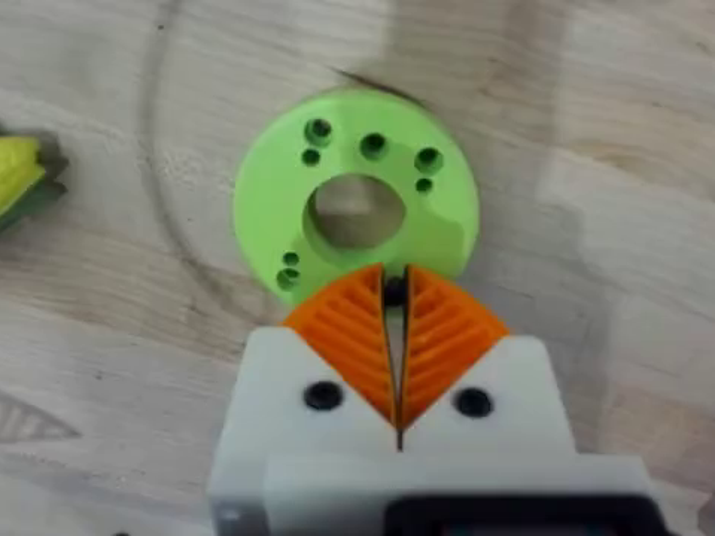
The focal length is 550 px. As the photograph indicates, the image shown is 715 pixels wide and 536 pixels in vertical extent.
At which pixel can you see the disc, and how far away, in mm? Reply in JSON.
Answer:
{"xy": [355, 201], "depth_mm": 211}

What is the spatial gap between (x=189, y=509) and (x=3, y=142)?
20.3cm

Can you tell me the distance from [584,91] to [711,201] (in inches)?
2.73

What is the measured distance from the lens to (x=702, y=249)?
0.214 m

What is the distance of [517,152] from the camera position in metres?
0.201

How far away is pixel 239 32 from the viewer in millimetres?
189

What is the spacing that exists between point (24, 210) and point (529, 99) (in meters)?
0.191

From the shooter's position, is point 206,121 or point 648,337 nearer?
point 206,121

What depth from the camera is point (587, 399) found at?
0.820 feet

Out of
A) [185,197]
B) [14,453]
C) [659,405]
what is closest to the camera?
[185,197]

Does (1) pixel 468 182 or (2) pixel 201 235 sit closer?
(1) pixel 468 182

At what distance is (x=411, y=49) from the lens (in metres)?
0.187

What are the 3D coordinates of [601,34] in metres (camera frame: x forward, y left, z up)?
(0.182, -0.083, 0.080)

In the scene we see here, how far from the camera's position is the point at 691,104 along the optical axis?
190mm

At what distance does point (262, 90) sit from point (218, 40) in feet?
0.071

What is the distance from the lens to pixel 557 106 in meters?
0.193

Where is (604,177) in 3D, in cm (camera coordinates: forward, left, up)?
(20.3, -9.4, 3.4)

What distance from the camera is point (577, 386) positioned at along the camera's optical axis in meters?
0.247
